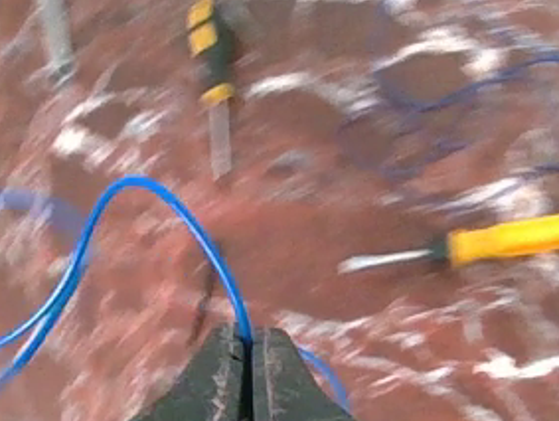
Input: Estimate how far the point at (449, 119) lies from the orange-handled screwdriver @ (518, 240) in the physical scene. Use m.
Output: 0.097
Input: Which is nearest the camera out of the point at (115, 329) and the orange-handled screwdriver @ (518, 240)?
Output: orange-handled screwdriver @ (518, 240)
Input: How far does the point at (473, 327) lie from the point of view of this shot? Use m.
Output: 0.400
Input: Give the depth of the point at (479, 125) relative to the camera. Use m.
Output: 0.457
Input: The point at (131, 198) further away than the point at (520, 368)?
Output: Yes.
Input: Which is at a greater distance from the camera, the point at (449, 119) or the point at (542, 378)?
Output: point at (449, 119)
Input: Kindly provide the distance between the point at (479, 125) and the point at (473, 327). Use m.
Output: 0.124
